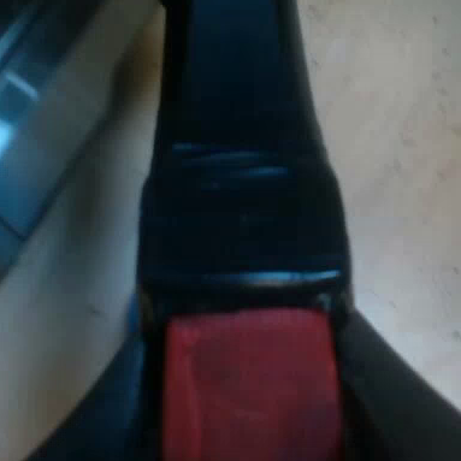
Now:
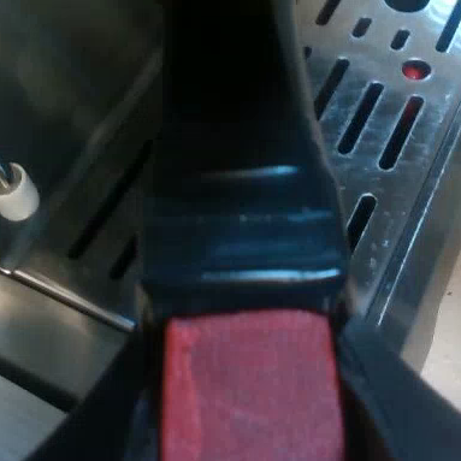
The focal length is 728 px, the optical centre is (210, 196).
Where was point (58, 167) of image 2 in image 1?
out of view
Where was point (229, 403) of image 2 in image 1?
moved
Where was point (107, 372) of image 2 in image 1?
on the gripper
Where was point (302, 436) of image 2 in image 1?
moved
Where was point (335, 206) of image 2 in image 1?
on the gripper
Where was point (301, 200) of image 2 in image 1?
moved
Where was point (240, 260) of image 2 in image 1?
moved
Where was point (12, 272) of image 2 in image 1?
out of view
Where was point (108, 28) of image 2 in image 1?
out of view
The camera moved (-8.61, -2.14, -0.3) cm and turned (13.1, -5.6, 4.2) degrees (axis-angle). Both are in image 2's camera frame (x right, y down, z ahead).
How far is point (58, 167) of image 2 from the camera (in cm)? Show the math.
In image 1: out of view, so can't triangulate
Estimated depth ≈ 24.6 cm
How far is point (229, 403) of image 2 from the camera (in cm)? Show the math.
In image 1: it moved, so can't triangulate
Estimated depth ≈ 8.3 cm
